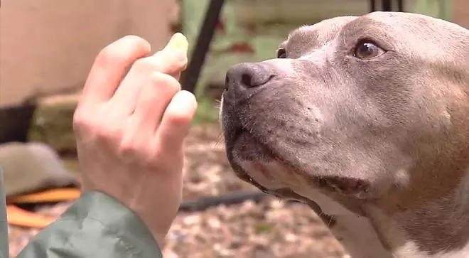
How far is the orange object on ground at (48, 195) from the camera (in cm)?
248.8
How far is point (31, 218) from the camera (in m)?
2.264
